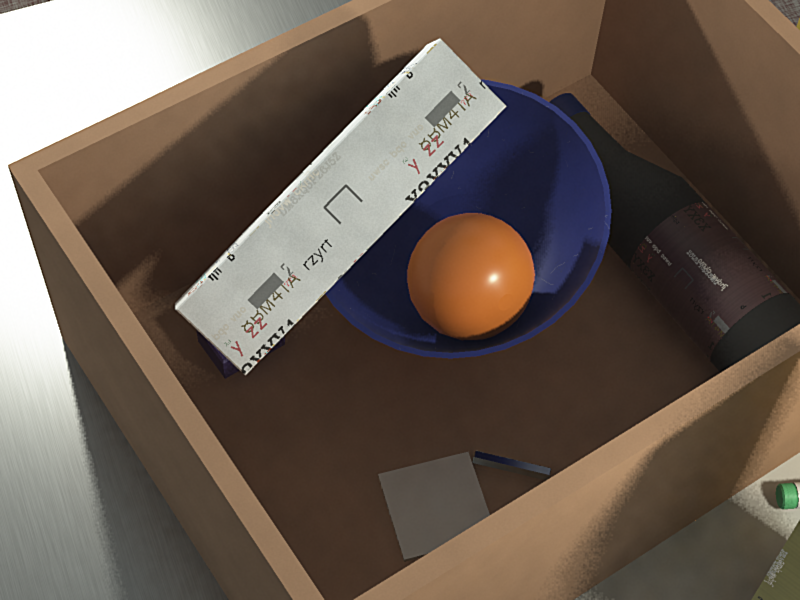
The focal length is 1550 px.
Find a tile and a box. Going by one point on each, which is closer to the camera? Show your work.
Tile: pixel (432, 503), depth: about 86.9 cm
Box: pixel (339, 206), depth: about 78.2 cm
Compare the depths: 78.2 < 86.9
Closer: box
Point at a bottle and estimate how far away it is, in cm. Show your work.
Location: (687, 253)
Edges: (622, 258), (696, 193)
Span in the image = sqrt((696 - 622)^2 + (258 - 193)^2) = 98 px
True span: about 5.8 cm
Distance = focal length * true span / span in the image = 1550 * 5.8 / 98 = 91.7 cm
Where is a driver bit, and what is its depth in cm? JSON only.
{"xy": [511, 465], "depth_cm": 87.9}
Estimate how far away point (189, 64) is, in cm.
104.0
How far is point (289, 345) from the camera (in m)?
0.92
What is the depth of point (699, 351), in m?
0.93
